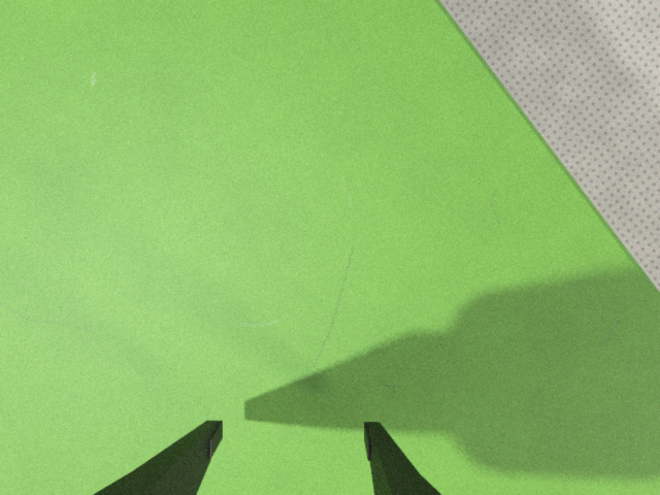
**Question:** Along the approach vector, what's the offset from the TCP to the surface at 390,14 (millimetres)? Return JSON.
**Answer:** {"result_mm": 5}

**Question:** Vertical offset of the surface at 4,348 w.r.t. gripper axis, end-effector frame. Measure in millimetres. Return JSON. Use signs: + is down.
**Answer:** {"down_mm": -20}

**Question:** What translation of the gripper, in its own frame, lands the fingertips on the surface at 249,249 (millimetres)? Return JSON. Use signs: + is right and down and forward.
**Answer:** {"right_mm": -15, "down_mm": -53, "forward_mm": 10}

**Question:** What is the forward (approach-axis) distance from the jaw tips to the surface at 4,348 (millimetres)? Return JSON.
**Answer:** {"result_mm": 17}

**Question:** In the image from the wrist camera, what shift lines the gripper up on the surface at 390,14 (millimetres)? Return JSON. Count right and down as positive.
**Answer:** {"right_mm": 29, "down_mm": -123}

